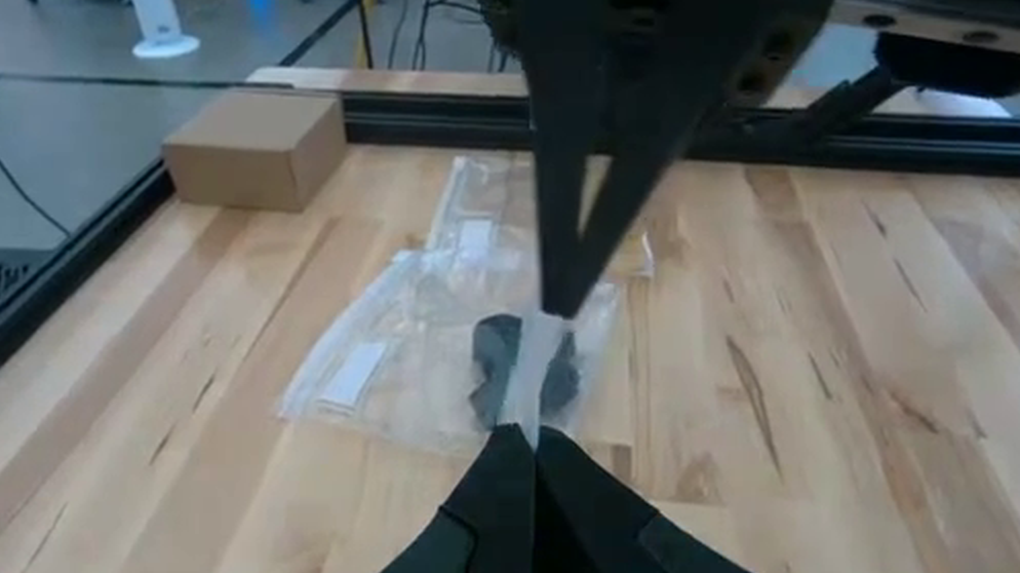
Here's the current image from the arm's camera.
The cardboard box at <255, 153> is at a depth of 19.0 inches.
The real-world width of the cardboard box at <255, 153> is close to 5.4 inches.
